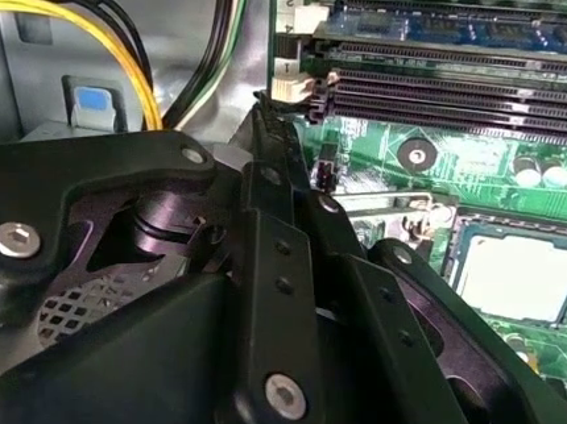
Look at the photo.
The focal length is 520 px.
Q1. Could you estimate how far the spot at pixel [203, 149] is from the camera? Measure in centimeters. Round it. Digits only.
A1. 12

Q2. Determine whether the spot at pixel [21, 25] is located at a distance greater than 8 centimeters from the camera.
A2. yes

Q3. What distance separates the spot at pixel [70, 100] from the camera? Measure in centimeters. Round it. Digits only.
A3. 20

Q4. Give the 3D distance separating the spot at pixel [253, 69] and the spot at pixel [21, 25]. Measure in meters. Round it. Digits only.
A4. 0.09

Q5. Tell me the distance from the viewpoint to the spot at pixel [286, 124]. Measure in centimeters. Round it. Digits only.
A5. 16

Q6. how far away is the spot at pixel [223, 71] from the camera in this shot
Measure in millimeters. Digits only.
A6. 162

